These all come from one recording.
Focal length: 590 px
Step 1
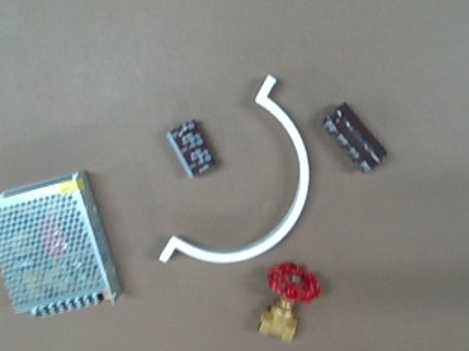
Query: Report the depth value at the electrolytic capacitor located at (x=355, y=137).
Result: 54 cm.
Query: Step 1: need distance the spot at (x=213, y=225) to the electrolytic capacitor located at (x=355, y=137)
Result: 16 cm.
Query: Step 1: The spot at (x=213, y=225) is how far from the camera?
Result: 57 cm.
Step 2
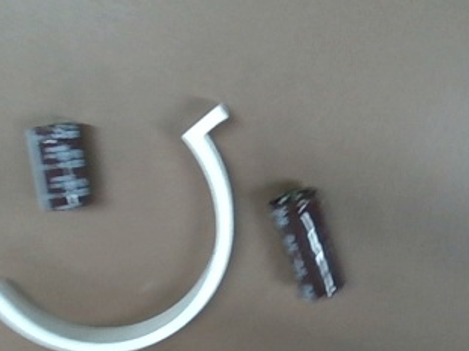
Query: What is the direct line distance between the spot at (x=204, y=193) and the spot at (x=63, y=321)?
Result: 12 cm.
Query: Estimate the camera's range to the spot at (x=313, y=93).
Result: 35 cm.
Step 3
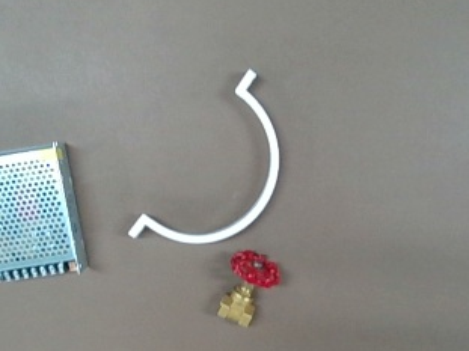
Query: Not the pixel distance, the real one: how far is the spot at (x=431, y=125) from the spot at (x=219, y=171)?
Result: 22 cm.
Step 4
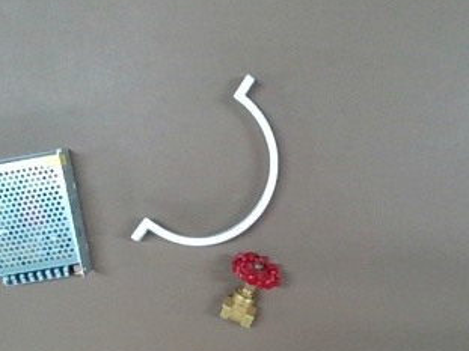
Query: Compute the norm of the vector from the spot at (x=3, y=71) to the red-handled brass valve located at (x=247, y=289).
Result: 33 cm.
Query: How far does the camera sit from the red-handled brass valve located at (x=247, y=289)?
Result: 60 cm.
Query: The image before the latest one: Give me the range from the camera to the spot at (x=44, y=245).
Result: 56 cm.
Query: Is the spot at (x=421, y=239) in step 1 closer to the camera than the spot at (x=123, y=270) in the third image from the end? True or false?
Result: False.
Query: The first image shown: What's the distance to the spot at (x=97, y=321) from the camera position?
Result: 59 cm.
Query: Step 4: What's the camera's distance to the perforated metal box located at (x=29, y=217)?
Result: 57 cm.
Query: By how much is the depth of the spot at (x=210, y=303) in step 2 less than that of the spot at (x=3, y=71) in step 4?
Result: 24 cm.
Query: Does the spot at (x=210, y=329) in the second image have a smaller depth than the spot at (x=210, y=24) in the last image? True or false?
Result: True.
